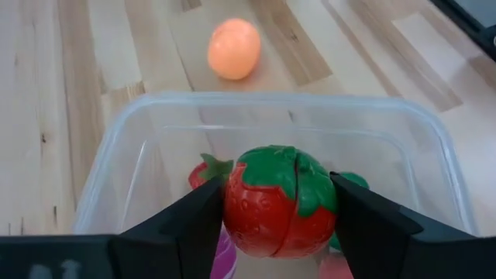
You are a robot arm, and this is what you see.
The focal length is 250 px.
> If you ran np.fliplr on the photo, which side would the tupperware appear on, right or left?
right
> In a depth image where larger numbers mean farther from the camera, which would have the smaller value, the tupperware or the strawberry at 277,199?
the strawberry
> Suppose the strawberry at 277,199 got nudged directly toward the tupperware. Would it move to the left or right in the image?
left
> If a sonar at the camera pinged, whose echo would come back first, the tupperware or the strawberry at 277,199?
the strawberry
